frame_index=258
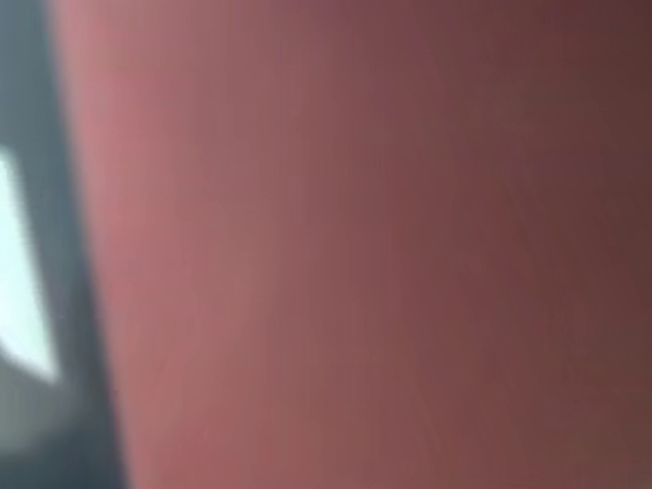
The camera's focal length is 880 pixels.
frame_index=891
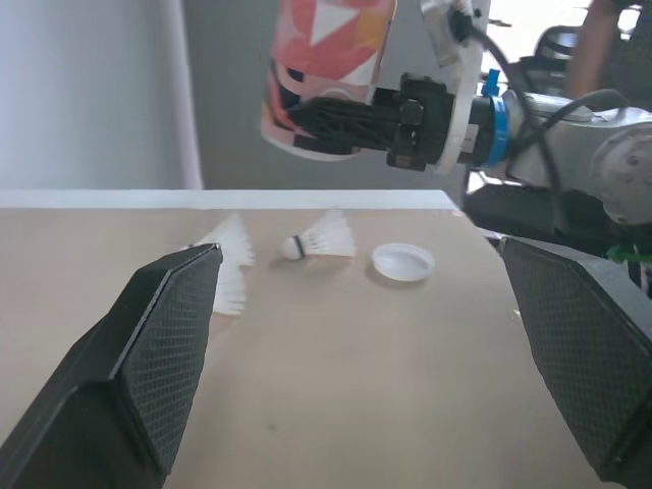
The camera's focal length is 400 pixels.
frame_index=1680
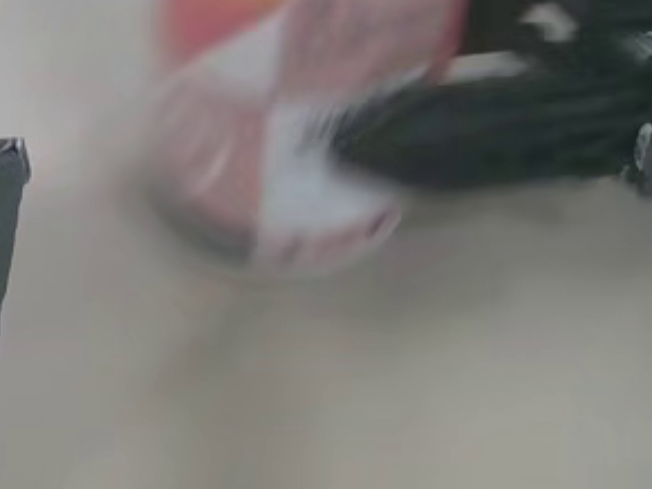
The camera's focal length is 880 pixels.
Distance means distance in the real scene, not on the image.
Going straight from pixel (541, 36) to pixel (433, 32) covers 5.3 centimetres.
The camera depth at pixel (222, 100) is 20.7 centimetres.
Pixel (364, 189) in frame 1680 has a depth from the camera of 22.6 centimetres.
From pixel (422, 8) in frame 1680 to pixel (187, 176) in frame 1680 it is 7.5 centimetres.
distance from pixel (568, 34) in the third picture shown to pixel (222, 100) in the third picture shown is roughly 9.9 centimetres
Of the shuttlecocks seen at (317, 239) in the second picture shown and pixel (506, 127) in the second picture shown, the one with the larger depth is the shuttlecocks seen at (317, 239) in the second picture shown.
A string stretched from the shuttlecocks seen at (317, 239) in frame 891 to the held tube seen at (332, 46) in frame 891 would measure 22.1 centimetres.
